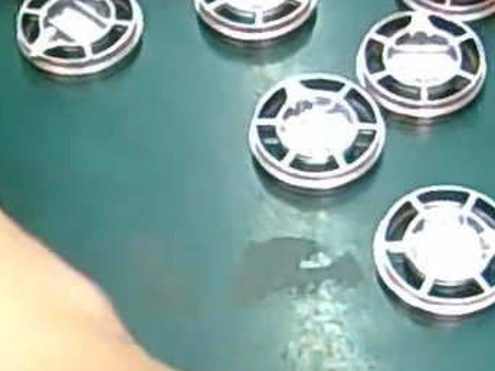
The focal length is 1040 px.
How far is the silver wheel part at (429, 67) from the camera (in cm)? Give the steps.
Opposite edges: (355, 66), (486, 66)
Physical size ≈ 4.1 cm
Size in the image = 486 - 355 = 131 px
Depth = focal length × physical size / size in the image = 1040 × 4.1 / 131 = 32.5 cm
